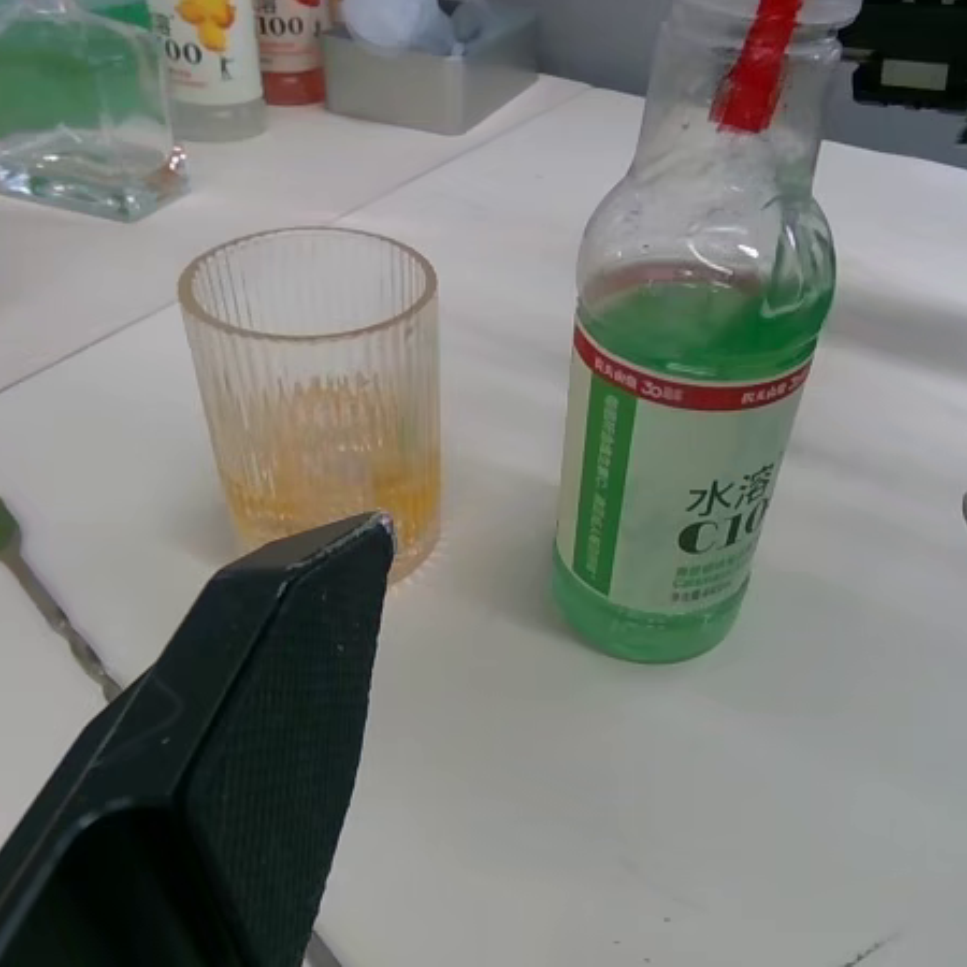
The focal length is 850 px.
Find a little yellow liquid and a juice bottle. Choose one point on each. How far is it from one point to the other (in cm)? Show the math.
Little yellow liquid: pixel (686, 323), depth ≈ 18.9 cm
Juice bottle: pixel (705, 252), depth ≈ 18.5 cm
Offset across the image ≈ 1.5 cm
Depth offset = 18.9 - 18.5 = 0.4 cm
Total distance = sqrt(offset across the image^2 + depth offset^2) = sqrt(1.5^2 + 0.4^2) = 1.6 cm
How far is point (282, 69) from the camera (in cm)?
59.9
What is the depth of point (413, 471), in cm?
26.1
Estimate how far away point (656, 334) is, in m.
0.191
